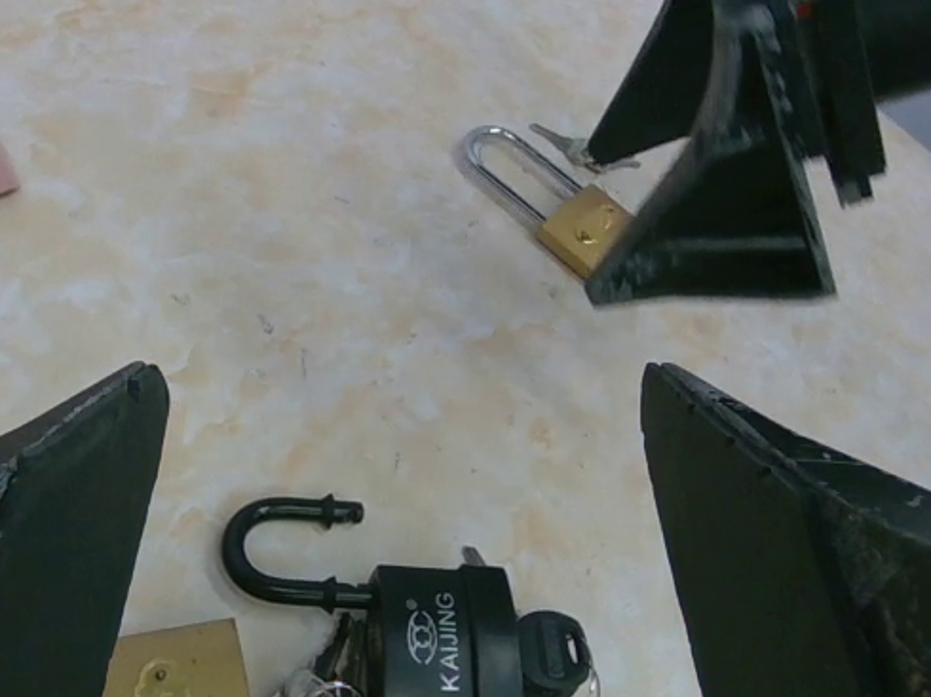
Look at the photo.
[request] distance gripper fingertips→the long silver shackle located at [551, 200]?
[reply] 0.341 m
